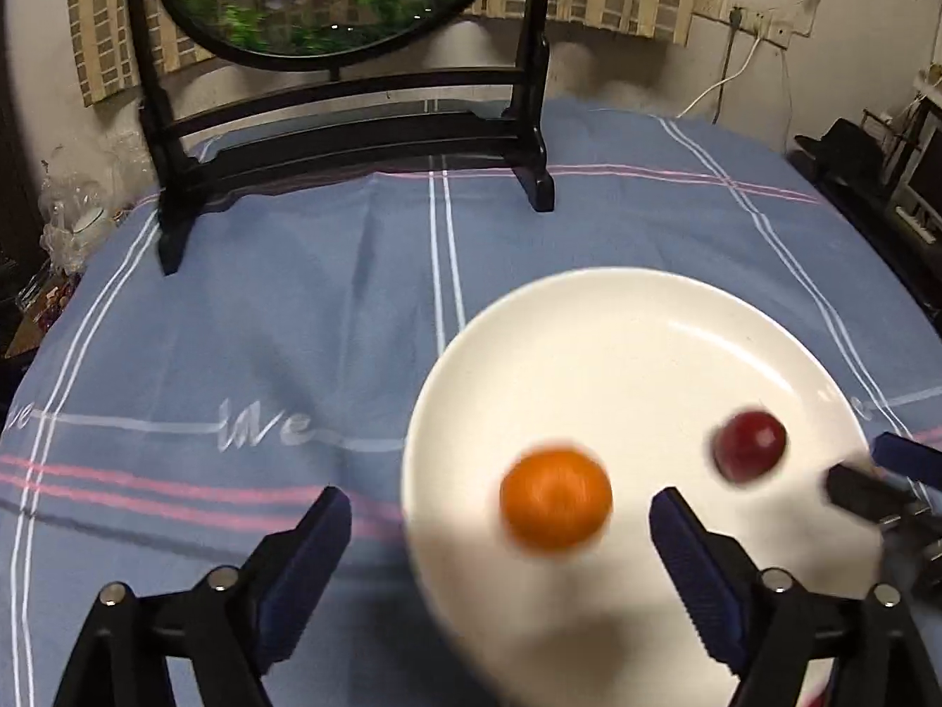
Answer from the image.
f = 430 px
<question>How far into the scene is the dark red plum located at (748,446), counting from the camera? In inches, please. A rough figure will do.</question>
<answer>7</answer>
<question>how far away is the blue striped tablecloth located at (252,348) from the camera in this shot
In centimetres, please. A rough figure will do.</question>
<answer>23</answer>
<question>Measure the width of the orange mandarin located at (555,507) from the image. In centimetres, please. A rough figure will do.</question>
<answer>5</answer>
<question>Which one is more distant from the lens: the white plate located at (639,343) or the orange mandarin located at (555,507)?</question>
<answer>white plate</answer>
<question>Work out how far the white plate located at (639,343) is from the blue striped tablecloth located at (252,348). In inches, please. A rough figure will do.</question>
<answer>9</answer>
